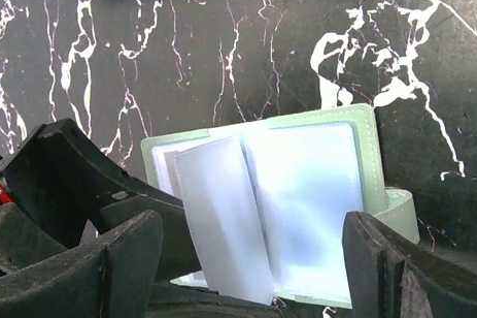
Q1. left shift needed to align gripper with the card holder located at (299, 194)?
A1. No.

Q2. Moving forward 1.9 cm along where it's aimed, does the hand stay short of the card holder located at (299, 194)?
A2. Yes.

